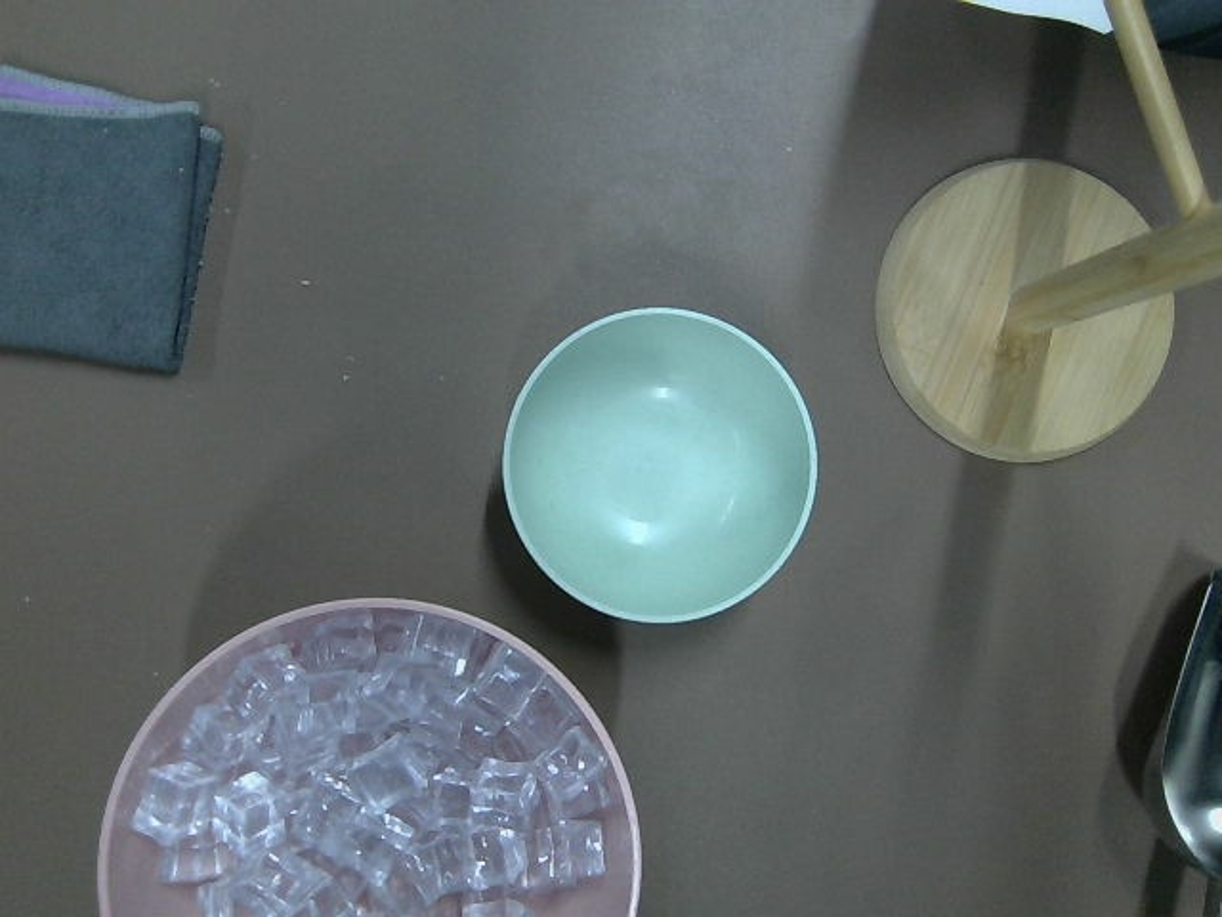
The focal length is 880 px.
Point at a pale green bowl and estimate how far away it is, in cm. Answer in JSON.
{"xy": [659, 469], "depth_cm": 42.3}
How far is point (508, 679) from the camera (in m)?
0.335
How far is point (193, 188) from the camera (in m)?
0.416
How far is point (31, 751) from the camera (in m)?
0.411
